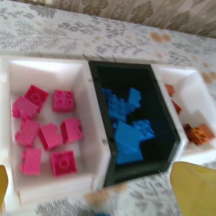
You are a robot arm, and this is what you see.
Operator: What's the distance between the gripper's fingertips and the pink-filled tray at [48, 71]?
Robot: 0.190 m
